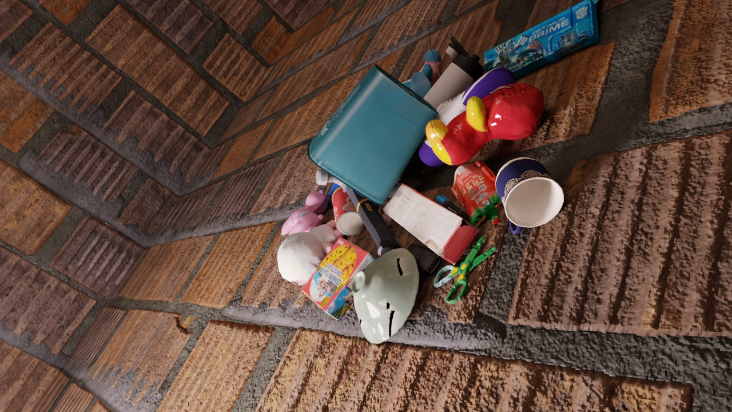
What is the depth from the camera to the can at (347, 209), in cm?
121.0
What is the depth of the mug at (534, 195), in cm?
81.1
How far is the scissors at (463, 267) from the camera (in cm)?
85.6
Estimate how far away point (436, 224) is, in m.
0.95
